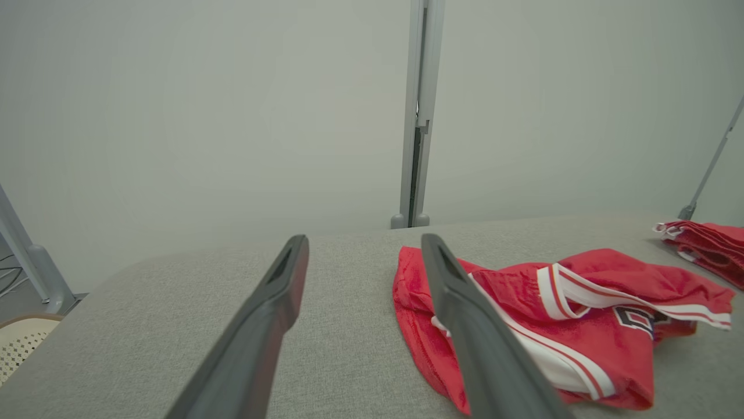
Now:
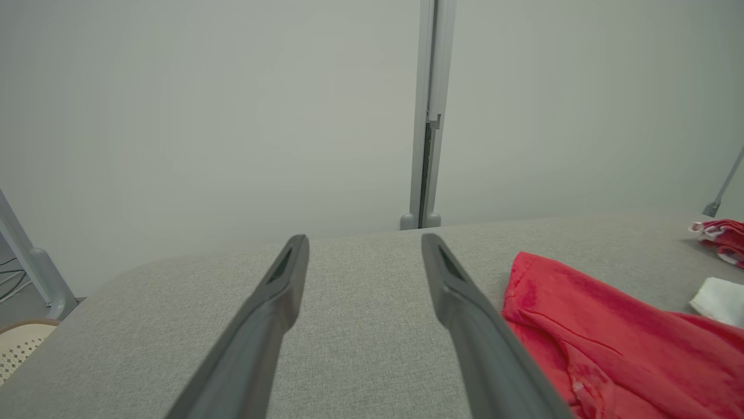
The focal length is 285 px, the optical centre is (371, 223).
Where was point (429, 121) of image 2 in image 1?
[418, 126]
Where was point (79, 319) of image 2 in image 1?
[88, 309]
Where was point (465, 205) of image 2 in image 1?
[452, 206]
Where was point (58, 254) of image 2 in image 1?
[56, 250]
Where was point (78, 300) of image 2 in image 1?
[76, 296]
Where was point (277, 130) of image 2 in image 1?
[273, 132]
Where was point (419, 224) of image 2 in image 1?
[409, 224]
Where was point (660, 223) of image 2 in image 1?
[630, 223]
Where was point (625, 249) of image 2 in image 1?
[593, 247]
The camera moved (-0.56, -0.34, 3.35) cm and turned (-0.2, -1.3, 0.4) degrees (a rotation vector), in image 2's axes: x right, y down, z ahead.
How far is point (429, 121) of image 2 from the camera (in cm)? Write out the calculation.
Same point in image 1: (418, 126)
Lens distortion: small
With the camera's turn undone = (418, 126) rotated by (0.2, 1.3, -0.4) degrees = (424, 124)
Parallax in x = 424 − 429 = -5 px, too small to triangulate
Depth ≈ 70.0 cm
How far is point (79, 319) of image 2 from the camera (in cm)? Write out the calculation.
Same point in image 1: (88, 309)
Lens distortion: too large to triangulate
Depth ≈ 31.6 cm
